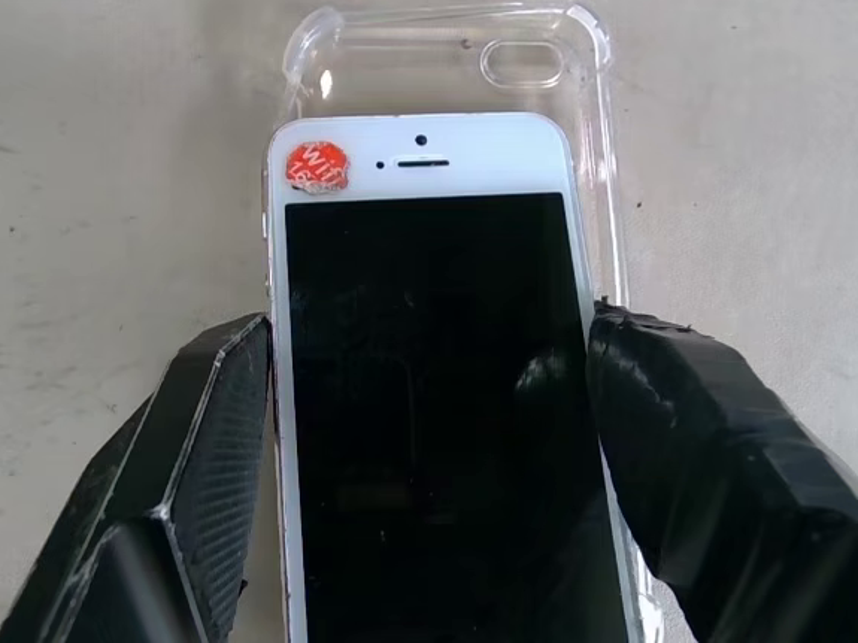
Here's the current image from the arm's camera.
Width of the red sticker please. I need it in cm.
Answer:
1.0 cm
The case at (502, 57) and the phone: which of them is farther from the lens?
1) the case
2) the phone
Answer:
1) the case
